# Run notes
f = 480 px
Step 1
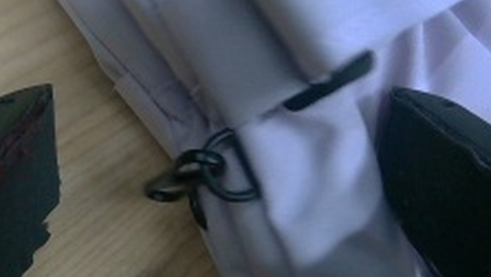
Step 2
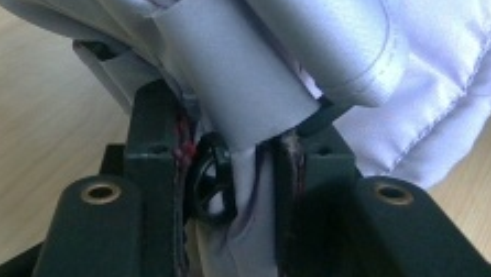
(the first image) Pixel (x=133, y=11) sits 9.3cm from the camera.
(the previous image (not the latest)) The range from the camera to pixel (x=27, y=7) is 12.2cm.
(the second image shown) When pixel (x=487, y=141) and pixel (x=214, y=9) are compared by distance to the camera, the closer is pixel (x=214, y=9).
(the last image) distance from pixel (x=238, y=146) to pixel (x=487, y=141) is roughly 31.0cm
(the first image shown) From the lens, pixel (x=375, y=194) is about 9.6cm away.
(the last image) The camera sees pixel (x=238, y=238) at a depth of 9.1cm.
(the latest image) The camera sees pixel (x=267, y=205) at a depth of 9.1cm.
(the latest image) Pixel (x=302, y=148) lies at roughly 8.5cm from the camera.
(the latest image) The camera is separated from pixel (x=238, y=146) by 8.7cm.
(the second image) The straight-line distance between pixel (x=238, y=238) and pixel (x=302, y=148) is 2.1cm.
